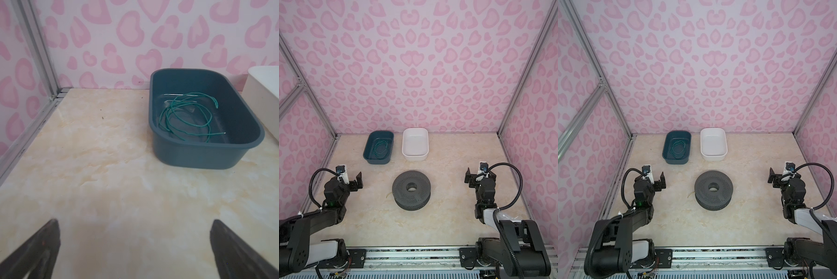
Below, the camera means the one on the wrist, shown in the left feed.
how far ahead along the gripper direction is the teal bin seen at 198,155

Close to 12.4 centimetres.

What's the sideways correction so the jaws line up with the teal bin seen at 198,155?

From here, 9.4 centimetres right.

